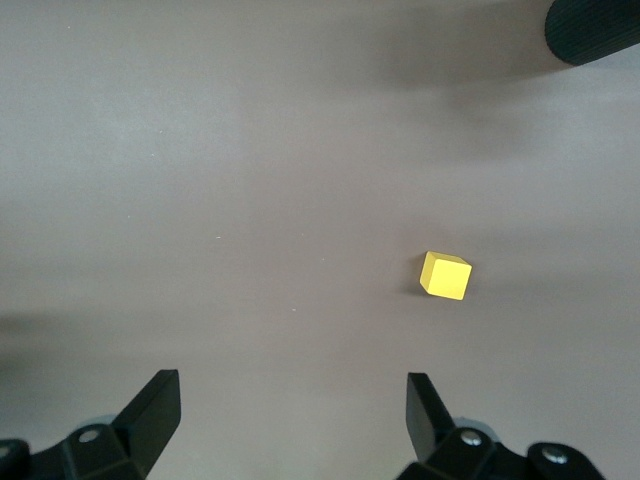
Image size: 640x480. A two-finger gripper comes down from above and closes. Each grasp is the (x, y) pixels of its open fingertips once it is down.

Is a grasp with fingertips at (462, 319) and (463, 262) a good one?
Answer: No

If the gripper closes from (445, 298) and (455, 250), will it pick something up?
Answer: Yes

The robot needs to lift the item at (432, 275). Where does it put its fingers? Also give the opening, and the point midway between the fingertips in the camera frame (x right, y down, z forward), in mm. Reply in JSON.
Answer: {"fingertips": [[442, 243], [443, 301]], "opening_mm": 85, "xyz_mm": [169, 44, 542]}

